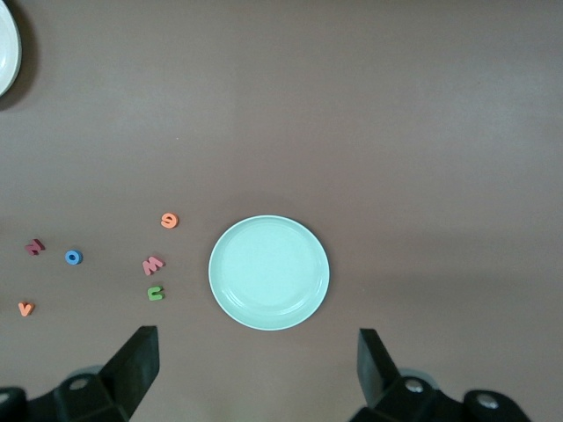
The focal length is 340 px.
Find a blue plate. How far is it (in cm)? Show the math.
Location: (268, 263)
Opposite edges: (208, 272), (328, 272)
Size in the image = 328 - 208 = 120 px
Physical size ≈ 19.7 cm
Distance = focal length * physical size / size in the image = 340 * 19.7 / 120 = 55.8 cm
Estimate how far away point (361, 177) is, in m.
0.548
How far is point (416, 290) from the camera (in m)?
0.575
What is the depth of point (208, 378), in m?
0.622
